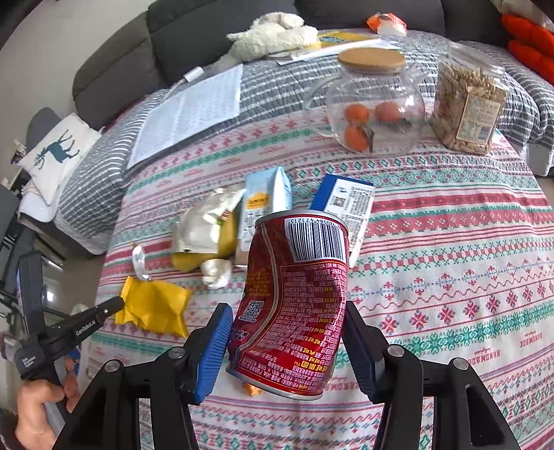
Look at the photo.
Q: Tell me the distance from the camera to the surface at (444, 179).
A: 0.230 m
Q: Tell me the distance from the camera to the surface at (431, 156).
A: 0.253 m
Q: Tell me the distance from the camera to the surface at (203, 338).
A: 0.081 m
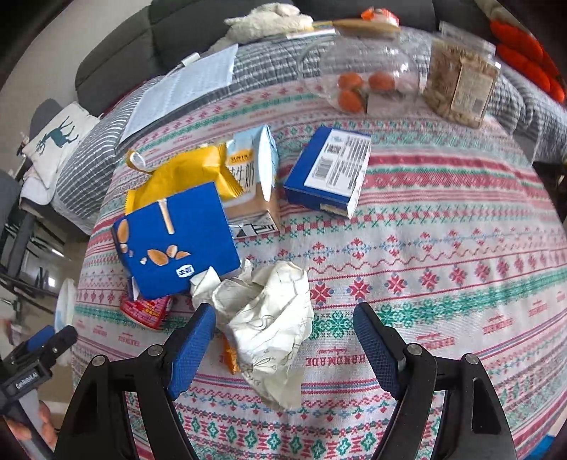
Q: Tell me the distance from the camera to the surface at (275, 267).
A: 0.125 m
Q: Tell me the distance from the camera to the surface at (324, 80).
A: 0.224 m
Q: Tell me the distance from the camera to the surface at (160, 176).
A: 0.170 m
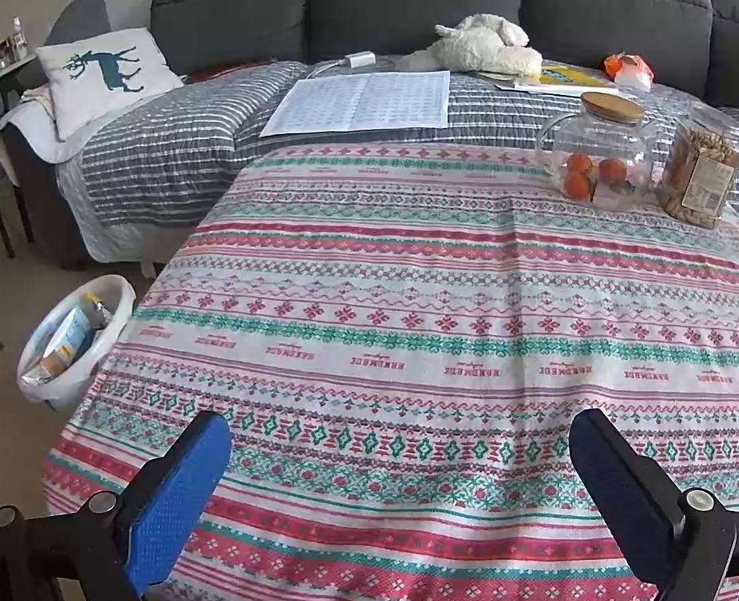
Q: Tell me the distance from the camera to the surface at (348, 188).
A: 0.518 m
Q: Tell me the distance from the camera to the surface at (635, 507).
A: 0.065 m
Q: Tell me the distance from the camera to the surface at (444, 206).
A: 0.469 m
